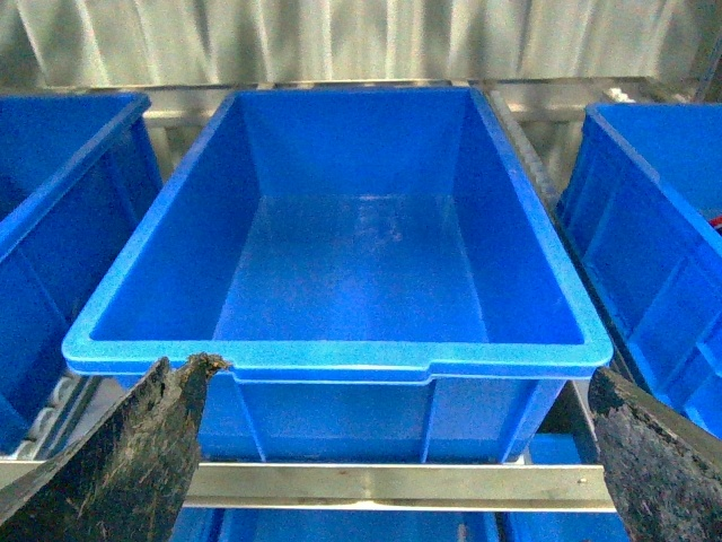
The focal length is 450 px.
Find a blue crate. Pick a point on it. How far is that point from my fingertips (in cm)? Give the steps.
Where the fingertips would meet: at (396, 377), depth ≈ 10.0 cm
Blue crate: at (354, 243), depth ≈ 67.7 cm
Ahead = object depth − fingertip depth = 67.7 − 10.0 = 57.7 cm
Right of the fingertips ≈ -1.8 cm
Down from the fingertips ≈ -7.2 cm
Total distance = √(ahead² + right² + down²) = √(57.7² + (-1.8)² + (-7.2)²) = 58.2 cm
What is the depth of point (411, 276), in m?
0.61
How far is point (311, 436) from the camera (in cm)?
37.4
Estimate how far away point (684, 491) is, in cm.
7.1
